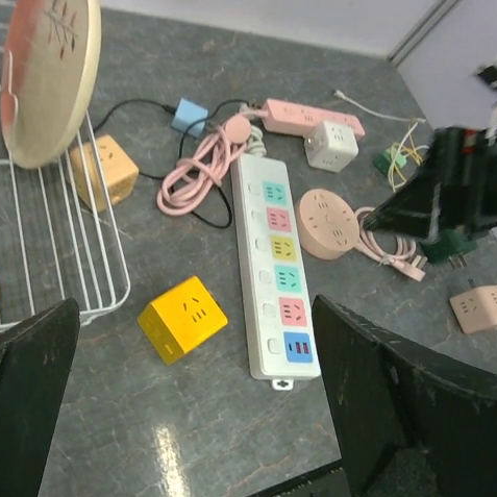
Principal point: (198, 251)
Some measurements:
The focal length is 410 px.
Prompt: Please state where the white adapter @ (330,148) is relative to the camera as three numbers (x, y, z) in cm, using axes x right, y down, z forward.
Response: (19.7, -15.4, 60.9)

